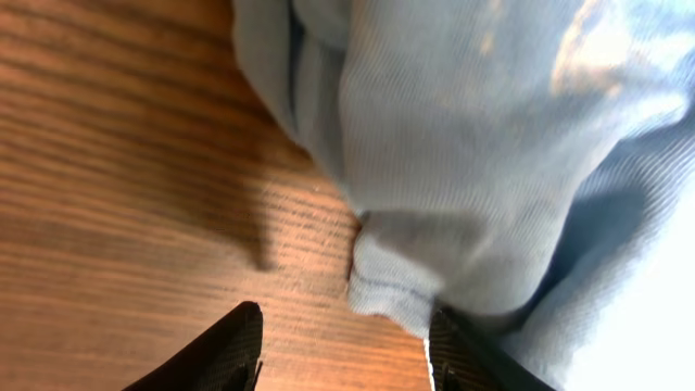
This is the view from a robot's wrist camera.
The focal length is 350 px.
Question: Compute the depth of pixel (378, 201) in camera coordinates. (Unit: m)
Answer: 0.087 m

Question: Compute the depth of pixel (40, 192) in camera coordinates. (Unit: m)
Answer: 0.089 m

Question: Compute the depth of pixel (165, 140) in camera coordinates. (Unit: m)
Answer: 0.086 m

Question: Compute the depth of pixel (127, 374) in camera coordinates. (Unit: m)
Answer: 0.122 m

